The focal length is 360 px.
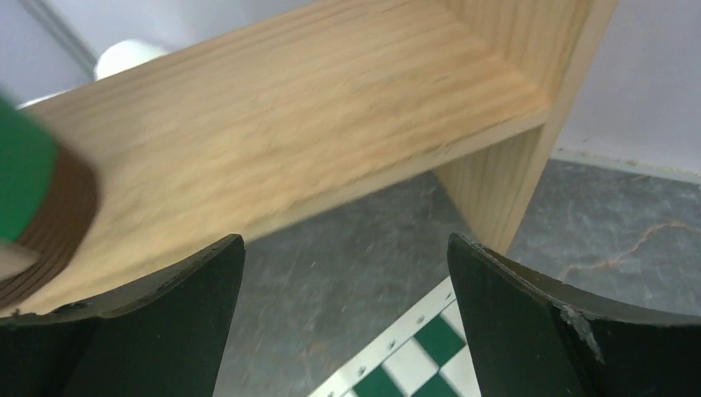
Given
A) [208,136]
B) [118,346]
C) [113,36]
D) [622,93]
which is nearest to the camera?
[118,346]

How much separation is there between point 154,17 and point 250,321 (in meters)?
0.498

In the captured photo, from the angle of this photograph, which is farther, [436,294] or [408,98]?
[436,294]

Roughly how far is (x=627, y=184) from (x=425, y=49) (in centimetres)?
30.9

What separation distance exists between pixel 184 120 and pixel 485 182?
24.7cm

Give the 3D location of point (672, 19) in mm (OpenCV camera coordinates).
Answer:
(270, -151, 297)

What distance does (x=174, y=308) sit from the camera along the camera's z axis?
9.0cm

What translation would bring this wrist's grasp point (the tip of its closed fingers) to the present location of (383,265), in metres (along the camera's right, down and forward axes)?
(0.039, 0.054, 0.240)

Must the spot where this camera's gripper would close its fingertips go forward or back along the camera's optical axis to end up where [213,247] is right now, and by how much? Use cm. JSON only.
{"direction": "back", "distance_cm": 2.5}

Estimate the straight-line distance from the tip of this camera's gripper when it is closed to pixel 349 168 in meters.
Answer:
0.057

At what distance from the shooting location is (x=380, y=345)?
1.125 ft

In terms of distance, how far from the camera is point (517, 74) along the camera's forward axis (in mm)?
211

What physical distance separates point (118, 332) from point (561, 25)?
208mm

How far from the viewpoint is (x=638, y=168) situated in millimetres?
400

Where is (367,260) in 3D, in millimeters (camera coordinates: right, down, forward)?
(21, 67, 396)

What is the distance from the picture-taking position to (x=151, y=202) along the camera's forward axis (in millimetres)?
207

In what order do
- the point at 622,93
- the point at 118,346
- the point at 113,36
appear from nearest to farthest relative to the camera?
the point at 118,346
the point at 622,93
the point at 113,36

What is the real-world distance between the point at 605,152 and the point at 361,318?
1.118 feet

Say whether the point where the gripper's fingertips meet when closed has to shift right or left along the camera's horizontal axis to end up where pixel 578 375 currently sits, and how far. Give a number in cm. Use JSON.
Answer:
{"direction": "right", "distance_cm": 4.4}

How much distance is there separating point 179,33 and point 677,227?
2.305 feet

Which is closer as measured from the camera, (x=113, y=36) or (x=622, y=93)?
(x=622, y=93)

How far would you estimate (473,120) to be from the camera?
0.199m

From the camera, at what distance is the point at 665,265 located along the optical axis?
0.339 m

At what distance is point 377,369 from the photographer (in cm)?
33.2

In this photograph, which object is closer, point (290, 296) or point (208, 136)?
point (208, 136)

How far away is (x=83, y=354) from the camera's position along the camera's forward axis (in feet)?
0.196

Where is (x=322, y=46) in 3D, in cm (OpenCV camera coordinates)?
(-1.9, -11.3, 26.3)
